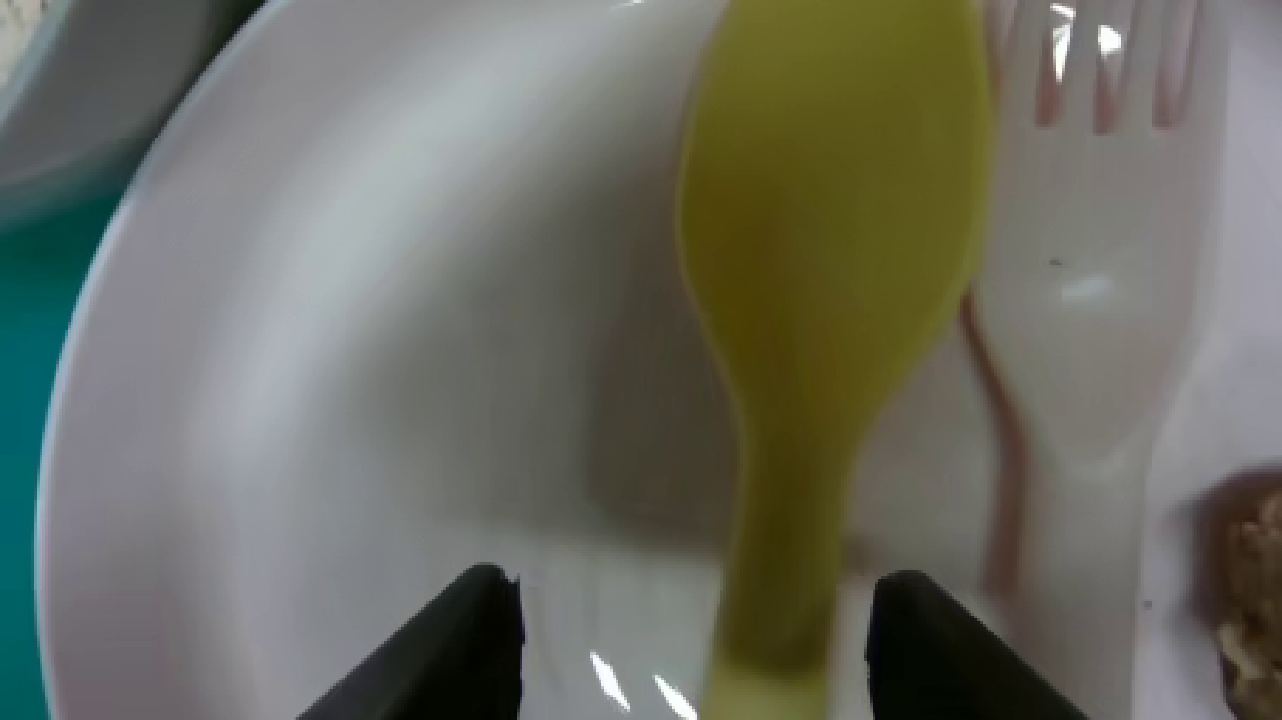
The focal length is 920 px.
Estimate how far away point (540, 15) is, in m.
0.10
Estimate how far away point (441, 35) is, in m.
0.10
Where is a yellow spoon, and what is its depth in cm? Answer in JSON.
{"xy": [834, 156], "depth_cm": 9.9}
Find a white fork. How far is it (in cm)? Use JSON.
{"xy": [1099, 261], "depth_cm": 10.2}
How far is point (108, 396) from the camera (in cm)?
10.8
